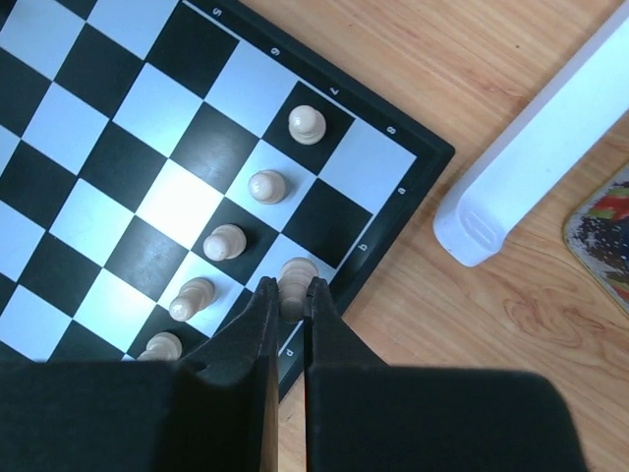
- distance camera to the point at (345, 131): 19.3 cm
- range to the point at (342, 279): 20.2 cm
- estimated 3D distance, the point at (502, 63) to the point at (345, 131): 8.4 cm
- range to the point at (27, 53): 19.4 cm
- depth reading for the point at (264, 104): 19.3 cm
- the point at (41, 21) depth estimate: 19.2 cm
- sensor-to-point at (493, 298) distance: 21.7 cm
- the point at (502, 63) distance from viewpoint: 20.1 cm
